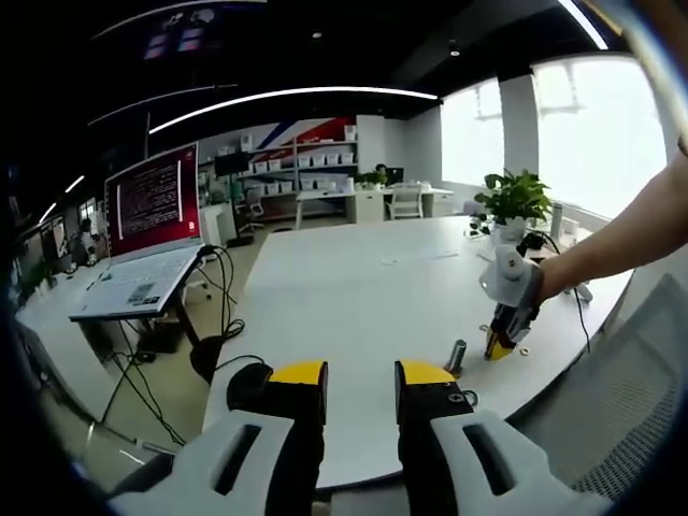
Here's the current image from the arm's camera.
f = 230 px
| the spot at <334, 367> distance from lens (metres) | 0.35 |
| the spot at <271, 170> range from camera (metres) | 5.17 |
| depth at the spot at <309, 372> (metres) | 0.10 |
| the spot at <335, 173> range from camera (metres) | 5.53 |
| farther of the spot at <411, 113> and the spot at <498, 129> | spot at <411, 113> |
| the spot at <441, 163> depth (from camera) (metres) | 4.47 |
